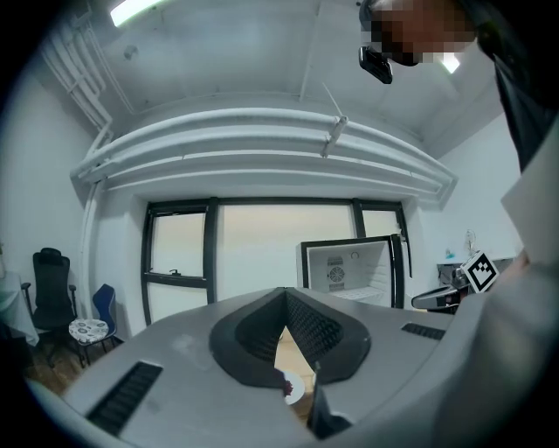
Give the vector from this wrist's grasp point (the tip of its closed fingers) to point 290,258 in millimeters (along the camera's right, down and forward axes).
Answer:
(82, 307, 1226)

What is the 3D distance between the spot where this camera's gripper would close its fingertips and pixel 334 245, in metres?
0.447

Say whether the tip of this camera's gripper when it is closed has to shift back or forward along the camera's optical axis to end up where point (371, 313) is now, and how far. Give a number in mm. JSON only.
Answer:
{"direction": "back", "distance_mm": 51}

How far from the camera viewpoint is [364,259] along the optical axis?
662 mm

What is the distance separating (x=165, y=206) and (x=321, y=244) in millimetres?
1725

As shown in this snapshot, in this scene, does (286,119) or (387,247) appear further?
(286,119)

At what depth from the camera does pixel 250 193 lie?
1.327 metres

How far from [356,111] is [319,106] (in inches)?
18.77

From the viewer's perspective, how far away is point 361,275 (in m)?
0.661

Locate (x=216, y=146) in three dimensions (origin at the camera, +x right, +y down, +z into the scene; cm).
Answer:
(-51.2, -60.4, 88.6)

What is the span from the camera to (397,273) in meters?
0.440

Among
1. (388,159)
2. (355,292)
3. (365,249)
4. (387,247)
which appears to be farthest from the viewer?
(388,159)

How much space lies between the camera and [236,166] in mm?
1158

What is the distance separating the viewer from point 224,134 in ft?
2.725

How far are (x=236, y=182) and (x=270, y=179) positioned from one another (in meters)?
0.312

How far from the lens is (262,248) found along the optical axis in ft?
4.387

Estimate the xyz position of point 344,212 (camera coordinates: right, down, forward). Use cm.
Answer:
(77.3, -14.1, 153.3)

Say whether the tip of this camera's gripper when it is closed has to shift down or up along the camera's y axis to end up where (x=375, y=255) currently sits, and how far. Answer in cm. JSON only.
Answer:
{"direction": "down", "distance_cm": 10.4}

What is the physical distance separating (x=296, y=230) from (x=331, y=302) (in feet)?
4.408

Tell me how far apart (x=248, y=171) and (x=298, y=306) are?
1.256 metres

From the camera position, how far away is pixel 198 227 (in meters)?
1.285

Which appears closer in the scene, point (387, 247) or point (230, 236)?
point (387, 247)

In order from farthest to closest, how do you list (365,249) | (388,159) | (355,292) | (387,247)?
(388,159)
(365,249)
(355,292)
(387,247)

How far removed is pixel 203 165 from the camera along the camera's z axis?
1110 millimetres

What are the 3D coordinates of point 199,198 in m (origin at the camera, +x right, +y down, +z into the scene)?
(-0.918, -0.285, 1.325)

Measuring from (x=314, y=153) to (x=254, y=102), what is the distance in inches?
24.47

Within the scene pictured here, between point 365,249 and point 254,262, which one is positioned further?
point 254,262
